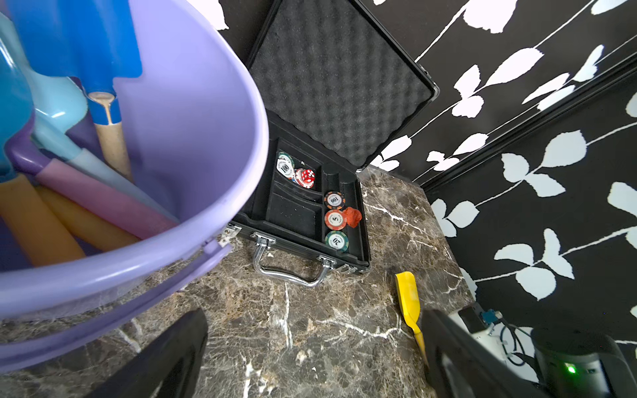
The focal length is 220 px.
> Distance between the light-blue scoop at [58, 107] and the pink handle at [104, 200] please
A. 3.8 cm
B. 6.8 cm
B
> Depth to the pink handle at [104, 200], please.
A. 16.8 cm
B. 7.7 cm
A
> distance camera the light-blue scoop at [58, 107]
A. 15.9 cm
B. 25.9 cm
A
